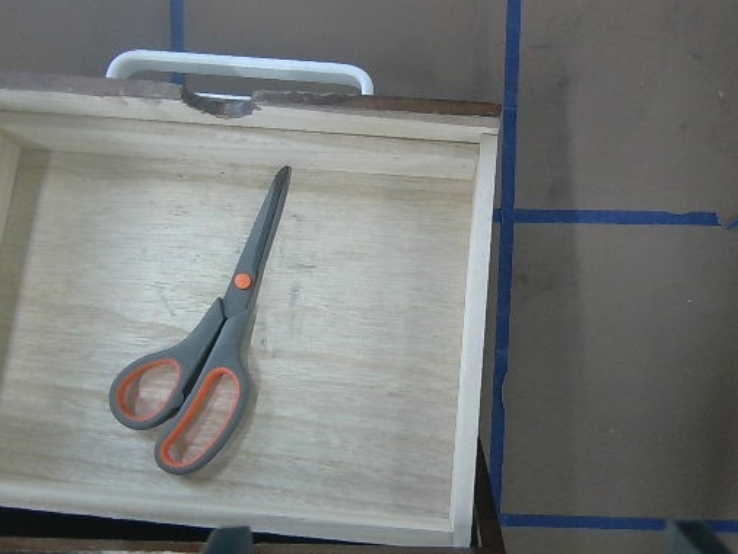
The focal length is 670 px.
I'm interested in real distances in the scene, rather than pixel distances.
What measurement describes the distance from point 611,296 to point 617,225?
54 mm

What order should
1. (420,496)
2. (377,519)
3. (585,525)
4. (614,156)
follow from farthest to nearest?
(585,525)
(614,156)
(420,496)
(377,519)

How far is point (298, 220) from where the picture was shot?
43.8 centimetres

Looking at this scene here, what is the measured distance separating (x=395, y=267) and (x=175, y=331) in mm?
144

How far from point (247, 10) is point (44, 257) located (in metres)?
0.223

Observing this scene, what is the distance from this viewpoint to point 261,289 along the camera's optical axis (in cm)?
43.1

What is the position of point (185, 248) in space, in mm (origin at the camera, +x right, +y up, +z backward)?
(-117, 18, -441)

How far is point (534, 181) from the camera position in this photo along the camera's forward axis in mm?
492

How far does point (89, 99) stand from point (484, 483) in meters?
0.318

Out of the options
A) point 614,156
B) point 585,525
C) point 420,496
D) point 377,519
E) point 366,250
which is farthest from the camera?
point 585,525

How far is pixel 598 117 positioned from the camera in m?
0.482

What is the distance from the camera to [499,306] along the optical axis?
19.91 inches

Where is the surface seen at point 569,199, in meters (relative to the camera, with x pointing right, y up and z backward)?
(0.148, 0.058, -0.491)

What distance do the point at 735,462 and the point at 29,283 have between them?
0.522 m

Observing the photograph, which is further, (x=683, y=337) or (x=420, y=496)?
(x=683, y=337)

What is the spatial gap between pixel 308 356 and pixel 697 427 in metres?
0.309

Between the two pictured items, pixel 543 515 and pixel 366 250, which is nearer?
pixel 366 250

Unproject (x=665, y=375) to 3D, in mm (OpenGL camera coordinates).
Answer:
(226, -75, -500)

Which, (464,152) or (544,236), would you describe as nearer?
(464,152)

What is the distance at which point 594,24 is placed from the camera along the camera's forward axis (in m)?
0.475

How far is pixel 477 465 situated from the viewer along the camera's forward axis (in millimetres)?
397

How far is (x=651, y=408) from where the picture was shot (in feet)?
1.655

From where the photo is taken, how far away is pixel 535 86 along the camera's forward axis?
1.587 ft
